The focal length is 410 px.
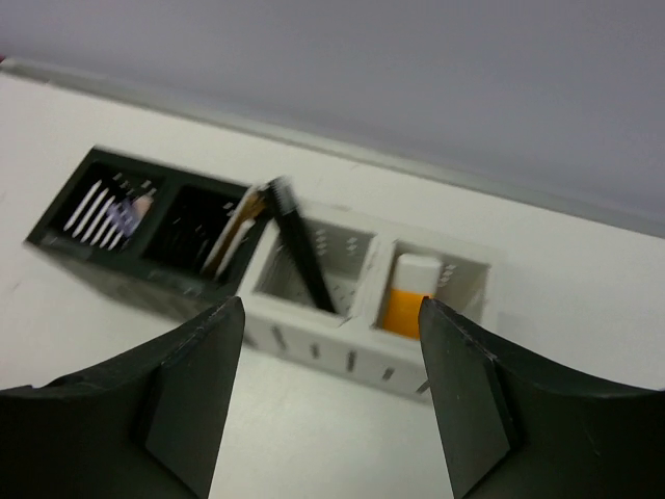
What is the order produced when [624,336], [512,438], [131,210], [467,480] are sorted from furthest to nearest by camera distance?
[624,336] > [131,210] > [467,480] > [512,438]

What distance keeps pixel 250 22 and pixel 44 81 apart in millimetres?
354

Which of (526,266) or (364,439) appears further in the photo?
(526,266)

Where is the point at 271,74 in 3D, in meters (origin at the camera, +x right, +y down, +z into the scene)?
(-0.073, -0.221, 0.520)

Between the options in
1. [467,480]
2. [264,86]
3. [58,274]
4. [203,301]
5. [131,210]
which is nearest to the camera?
[467,480]

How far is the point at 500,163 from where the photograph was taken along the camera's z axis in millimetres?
511

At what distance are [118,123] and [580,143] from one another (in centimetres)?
57.0

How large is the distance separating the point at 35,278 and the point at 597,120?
0.621m

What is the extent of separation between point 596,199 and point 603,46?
0.676 ft

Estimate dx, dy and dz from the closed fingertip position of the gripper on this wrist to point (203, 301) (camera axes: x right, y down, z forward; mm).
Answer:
(-94, 19, 155)

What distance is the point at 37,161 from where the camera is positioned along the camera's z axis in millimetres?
522

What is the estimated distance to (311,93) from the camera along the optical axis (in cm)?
52.4

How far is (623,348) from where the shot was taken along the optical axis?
40.1cm

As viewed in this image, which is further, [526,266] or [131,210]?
[526,266]

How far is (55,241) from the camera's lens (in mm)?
319

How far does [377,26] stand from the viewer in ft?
1.334

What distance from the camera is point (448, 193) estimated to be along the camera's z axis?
486 millimetres

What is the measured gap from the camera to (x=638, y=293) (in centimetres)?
42.5

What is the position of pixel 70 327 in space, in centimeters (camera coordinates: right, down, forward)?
(-27.1, 8.4, 42.4)

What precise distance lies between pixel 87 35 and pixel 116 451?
696 millimetres

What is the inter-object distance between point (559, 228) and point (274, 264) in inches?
13.26

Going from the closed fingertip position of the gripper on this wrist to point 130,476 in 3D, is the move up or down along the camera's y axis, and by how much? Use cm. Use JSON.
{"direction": "down", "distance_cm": 1.9}

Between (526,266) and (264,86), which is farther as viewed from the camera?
(264,86)

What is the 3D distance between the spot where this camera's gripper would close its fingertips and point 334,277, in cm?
26.9

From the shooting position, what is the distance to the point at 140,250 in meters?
0.317

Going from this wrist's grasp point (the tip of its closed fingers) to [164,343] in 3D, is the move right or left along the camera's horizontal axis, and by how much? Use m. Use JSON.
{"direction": "left", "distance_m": 0.039}

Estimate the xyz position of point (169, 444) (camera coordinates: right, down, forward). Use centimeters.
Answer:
(-3.3, 4.1, 8.4)
